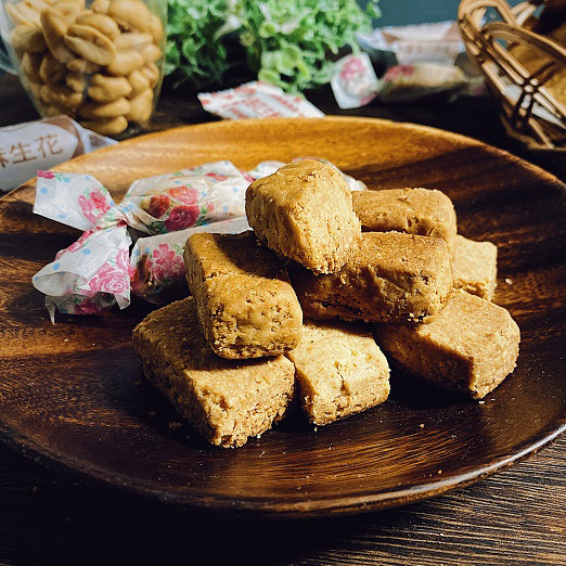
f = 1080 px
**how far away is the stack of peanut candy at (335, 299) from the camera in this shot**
about 0.38 m

